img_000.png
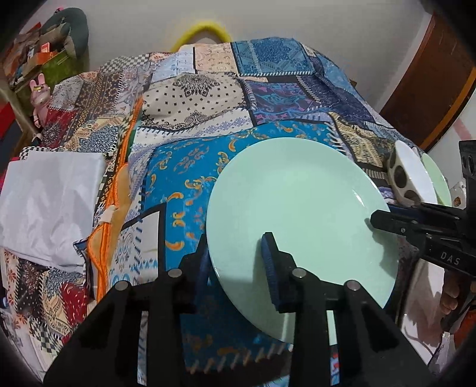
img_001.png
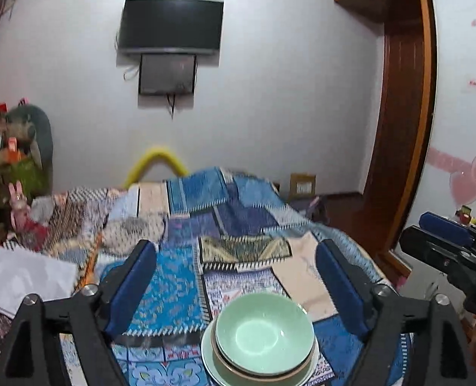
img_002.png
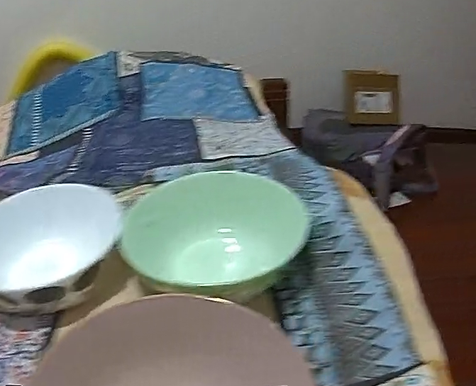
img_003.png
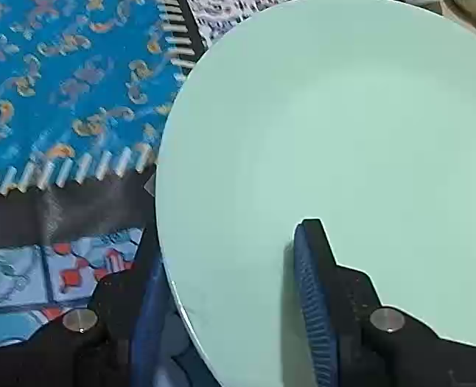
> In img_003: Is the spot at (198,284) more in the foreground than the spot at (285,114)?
yep
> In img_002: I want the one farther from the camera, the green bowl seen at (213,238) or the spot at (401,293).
the green bowl seen at (213,238)
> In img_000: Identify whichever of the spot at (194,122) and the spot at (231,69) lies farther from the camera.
the spot at (231,69)
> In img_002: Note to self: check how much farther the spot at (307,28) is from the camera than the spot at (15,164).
~0.906 m
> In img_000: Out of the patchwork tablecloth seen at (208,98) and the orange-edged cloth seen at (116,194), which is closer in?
the orange-edged cloth
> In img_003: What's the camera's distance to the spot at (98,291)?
~0.094 m
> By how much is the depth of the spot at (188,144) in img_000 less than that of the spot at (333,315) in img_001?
0.201 m
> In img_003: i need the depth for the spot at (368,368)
~0.074 m
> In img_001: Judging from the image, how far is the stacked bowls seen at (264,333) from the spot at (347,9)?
~2.588 m
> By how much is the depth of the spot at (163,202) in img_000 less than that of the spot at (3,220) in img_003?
0.042 m
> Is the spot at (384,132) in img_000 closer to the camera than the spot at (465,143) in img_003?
nope
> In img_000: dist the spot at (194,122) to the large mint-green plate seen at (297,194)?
~0.268 m
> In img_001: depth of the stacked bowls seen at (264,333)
~0.327 m
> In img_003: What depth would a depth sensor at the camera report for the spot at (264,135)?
~0.133 m
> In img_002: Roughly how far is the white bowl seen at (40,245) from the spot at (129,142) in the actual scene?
~0.278 m
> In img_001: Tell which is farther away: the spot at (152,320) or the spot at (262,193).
the spot at (262,193)
